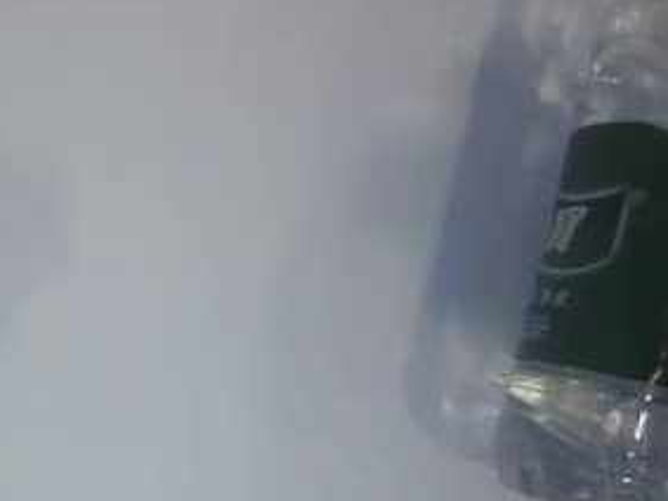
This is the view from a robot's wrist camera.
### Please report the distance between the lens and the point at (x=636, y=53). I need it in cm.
25.7

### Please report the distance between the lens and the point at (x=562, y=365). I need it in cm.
24.7

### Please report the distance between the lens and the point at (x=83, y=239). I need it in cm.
28.9

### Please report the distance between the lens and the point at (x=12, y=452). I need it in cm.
28.2

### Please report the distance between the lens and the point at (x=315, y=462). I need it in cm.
28.6

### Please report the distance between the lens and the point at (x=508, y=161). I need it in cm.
29.7

